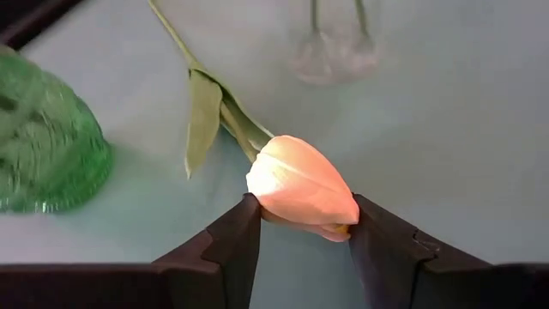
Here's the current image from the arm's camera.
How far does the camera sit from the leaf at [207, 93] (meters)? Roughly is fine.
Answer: 0.16
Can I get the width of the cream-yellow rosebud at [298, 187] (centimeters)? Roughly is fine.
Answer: 4
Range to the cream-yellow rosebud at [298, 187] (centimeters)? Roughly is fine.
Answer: 9
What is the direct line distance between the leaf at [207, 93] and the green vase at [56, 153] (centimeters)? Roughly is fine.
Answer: 8
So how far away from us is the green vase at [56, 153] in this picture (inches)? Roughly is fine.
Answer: 5
